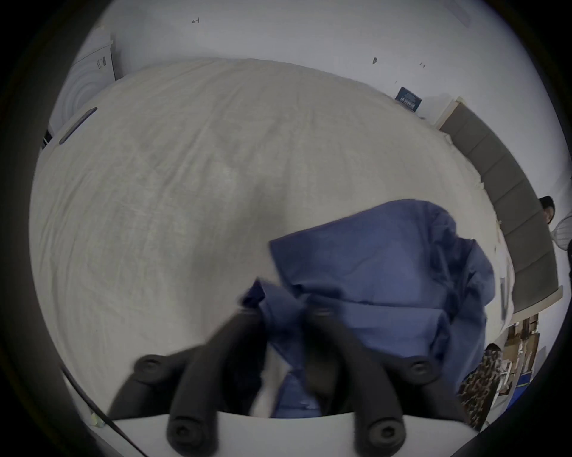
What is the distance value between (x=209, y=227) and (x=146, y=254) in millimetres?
61

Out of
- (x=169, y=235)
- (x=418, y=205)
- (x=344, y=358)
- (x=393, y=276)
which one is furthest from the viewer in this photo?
(x=418, y=205)

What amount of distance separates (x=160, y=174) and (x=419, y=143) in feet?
1.91

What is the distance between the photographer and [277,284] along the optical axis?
0.13 meters

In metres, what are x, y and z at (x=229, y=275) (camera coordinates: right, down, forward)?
(-0.043, 0.035, 0.119)

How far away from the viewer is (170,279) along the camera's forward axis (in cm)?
10.6

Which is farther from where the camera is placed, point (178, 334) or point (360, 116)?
point (360, 116)

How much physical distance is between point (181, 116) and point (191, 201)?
172mm

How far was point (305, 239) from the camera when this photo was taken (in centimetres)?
14.8

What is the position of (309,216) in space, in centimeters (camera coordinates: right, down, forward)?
(2.2, -1.2, 15.7)

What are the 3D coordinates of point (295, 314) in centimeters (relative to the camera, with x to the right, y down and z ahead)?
(0.6, 5.6, 10.1)

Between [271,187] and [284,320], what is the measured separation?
119 millimetres

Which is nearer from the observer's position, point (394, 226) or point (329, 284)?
point (329, 284)

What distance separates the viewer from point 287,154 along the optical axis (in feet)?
0.61

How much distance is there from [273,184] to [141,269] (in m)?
0.14

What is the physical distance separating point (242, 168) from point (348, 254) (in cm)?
13.7

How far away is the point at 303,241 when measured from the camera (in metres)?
0.15

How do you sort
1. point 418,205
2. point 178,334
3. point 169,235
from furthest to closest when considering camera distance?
point 418,205 → point 169,235 → point 178,334

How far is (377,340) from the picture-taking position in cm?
12.6

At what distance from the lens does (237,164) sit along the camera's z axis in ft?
0.54

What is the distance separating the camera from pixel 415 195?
22.2 centimetres

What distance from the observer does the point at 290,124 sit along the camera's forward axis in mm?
217

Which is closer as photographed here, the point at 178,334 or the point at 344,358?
the point at 344,358
